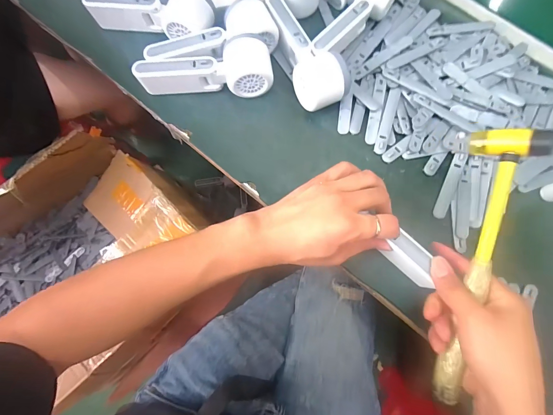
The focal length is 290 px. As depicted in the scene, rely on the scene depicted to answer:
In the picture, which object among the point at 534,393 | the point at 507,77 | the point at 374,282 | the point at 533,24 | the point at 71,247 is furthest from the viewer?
the point at 533,24

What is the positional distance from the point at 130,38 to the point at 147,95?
112 mm

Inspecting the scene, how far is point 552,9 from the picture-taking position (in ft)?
3.458

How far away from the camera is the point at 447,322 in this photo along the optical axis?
28.3 cm

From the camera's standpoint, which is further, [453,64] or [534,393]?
[453,64]

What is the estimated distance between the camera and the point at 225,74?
35.5 cm

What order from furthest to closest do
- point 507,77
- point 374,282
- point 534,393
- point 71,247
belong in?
point 71,247 → point 507,77 → point 374,282 → point 534,393

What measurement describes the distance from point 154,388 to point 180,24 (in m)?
0.503

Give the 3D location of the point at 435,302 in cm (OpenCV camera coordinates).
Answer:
(16.1, 9.6, 28.8)

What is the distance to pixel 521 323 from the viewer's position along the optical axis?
0.809ft

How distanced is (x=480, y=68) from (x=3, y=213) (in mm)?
777

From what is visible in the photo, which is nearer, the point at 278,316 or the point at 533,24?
the point at 278,316

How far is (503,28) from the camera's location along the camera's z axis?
409 mm

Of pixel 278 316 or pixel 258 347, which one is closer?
pixel 258 347

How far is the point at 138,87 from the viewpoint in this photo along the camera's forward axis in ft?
1.264

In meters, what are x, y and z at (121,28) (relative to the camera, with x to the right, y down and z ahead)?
(-0.222, -0.256, 0.409)

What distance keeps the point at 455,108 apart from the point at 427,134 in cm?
5.0

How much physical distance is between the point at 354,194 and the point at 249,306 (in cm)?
31.8

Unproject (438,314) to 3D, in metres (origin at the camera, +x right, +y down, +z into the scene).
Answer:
(0.160, 0.106, 0.281)

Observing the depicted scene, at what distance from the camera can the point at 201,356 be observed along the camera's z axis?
0.424 metres

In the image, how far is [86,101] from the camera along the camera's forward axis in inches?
25.94

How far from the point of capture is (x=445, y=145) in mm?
366

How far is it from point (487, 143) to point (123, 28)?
484 millimetres
